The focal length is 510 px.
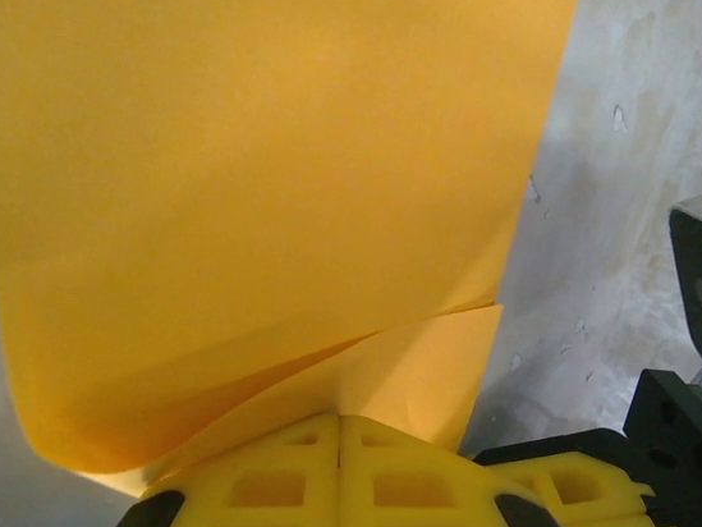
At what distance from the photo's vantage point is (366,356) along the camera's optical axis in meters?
0.096

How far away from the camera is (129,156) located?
0.175 ft

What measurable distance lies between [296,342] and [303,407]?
0.013 m

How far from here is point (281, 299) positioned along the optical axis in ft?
0.250

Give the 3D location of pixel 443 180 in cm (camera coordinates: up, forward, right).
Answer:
(1.6, 9.7, 1.8)

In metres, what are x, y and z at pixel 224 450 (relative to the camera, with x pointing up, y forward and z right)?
(-0.028, 0.076, -0.019)

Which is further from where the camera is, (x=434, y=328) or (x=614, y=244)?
(x=614, y=244)

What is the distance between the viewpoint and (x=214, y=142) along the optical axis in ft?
0.197

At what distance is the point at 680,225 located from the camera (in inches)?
4.21

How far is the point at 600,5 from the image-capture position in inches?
4.79

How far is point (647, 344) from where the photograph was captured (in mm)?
283

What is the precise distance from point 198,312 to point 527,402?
0.137m

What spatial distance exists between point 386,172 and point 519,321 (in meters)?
0.081

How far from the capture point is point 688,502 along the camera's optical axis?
0.111 m

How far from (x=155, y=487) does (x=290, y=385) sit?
0.084 feet

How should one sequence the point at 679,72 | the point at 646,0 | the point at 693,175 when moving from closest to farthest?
the point at 646,0
the point at 679,72
the point at 693,175

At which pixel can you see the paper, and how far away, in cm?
(266, 163), 6.7 cm

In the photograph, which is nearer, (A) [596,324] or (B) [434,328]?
(B) [434,328]
